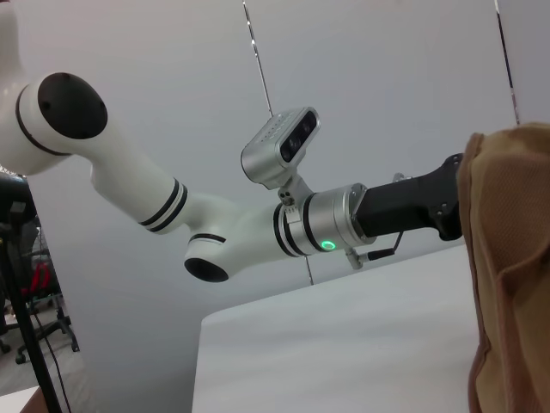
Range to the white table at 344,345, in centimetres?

~59.8 centimetres

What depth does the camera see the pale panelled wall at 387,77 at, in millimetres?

~875 millimetres

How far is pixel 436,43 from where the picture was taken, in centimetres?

~88.4 centimetres

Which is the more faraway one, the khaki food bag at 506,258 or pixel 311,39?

pixel 311,39

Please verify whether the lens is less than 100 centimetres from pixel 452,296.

yes

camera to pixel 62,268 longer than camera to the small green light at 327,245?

yes

